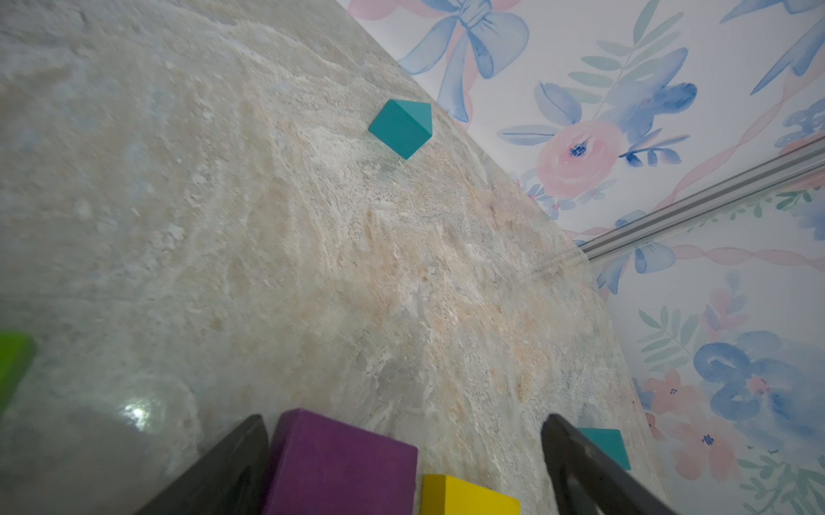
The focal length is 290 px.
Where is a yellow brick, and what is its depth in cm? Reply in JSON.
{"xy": [451, 496], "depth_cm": 13.0}
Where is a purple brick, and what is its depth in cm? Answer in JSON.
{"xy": [345, 471], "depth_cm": 10.5}
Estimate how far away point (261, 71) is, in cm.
17.1
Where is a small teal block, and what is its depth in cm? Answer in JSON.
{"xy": [402, 124], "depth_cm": 21.5}
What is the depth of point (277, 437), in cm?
10.1
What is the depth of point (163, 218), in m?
0.108
